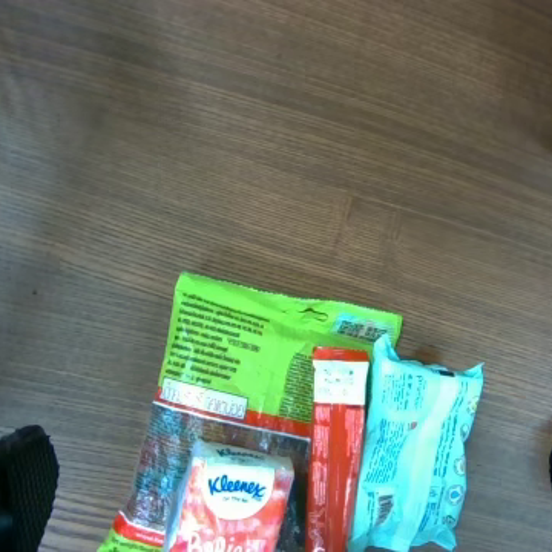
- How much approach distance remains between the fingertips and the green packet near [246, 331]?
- 172 millimeters
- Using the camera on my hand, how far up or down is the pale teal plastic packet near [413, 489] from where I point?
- 169 millimeters down
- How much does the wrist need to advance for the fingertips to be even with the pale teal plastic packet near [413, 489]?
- 137 millimeters
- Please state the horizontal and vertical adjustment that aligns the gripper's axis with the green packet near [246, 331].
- 34 millimeters left and 82 millimeters down
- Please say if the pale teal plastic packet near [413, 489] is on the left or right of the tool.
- right
